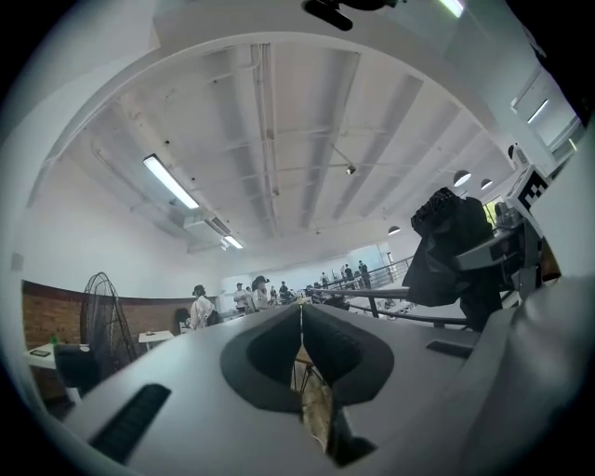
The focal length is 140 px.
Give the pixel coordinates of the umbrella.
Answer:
(451, 250)

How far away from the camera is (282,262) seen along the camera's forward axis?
16.608 ft

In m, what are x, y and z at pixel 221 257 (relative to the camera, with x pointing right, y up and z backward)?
(-2.877, -0.785, -4.925)

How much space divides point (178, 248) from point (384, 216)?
7.351m

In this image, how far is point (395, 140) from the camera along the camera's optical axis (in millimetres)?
2327

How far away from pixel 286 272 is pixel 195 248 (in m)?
3.639

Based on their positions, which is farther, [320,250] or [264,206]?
[320,250]

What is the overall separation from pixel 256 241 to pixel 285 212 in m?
1.891

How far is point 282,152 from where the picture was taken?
7.015ft

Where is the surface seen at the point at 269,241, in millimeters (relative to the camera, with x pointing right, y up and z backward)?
(-1075, -149, -5213)

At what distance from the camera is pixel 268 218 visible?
395.8 cm

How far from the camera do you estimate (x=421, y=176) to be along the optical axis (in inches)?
137.87

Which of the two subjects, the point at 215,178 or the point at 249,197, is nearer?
the point at 215,178

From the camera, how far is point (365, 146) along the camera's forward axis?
2473 mm

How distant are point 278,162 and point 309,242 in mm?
3420

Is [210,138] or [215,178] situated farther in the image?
[215,178]

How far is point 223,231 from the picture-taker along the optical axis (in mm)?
2889

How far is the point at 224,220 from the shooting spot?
3430mm
